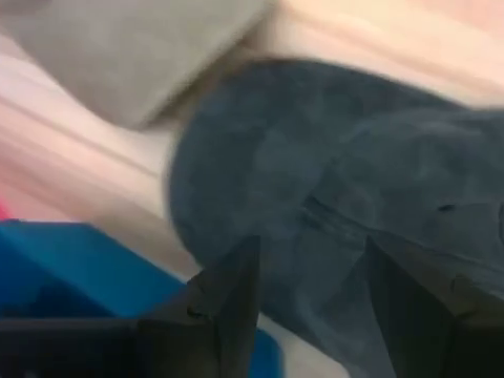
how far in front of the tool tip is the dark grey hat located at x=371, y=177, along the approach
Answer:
2.2 in along the approach axis.
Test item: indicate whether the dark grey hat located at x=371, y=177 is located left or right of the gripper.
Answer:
The dark grey hat located at x=371, y=177? right.
